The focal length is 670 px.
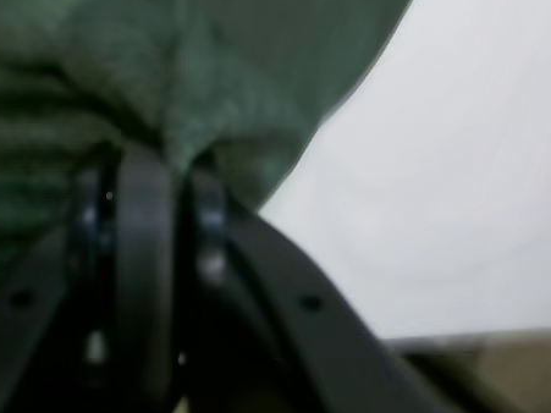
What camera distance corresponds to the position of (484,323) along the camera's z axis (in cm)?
33.6

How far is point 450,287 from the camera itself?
1.050 feet

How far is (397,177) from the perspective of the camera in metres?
0.290

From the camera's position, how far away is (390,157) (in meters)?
0.285

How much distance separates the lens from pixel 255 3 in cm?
23.7

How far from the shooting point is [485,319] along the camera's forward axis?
33.5 centimetres

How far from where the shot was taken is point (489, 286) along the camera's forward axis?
0.330 meters

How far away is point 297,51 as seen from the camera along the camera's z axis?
0.249m

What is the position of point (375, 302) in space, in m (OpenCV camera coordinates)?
(0.042, 0.043, 0.304)

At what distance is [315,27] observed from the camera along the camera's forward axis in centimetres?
25.1

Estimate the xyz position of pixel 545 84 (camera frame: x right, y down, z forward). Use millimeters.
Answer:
(110, -50, 309)
